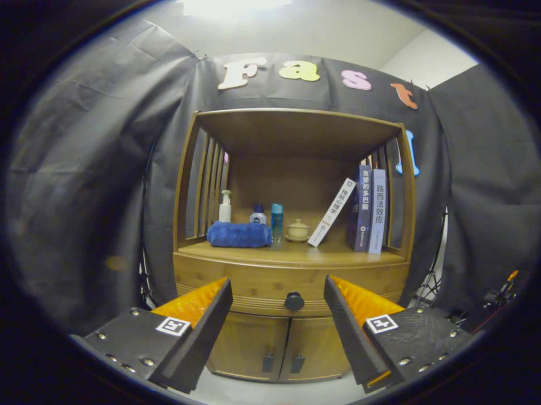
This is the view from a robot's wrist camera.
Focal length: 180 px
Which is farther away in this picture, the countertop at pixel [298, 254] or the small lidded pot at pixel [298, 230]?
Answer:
The small lidded pot, it's more distant.
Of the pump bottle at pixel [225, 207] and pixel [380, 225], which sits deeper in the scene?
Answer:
Probably the pump bottle at pixel [225, 207].
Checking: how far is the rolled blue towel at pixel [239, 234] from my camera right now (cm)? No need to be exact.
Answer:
Somewhere near 46 centimetres.
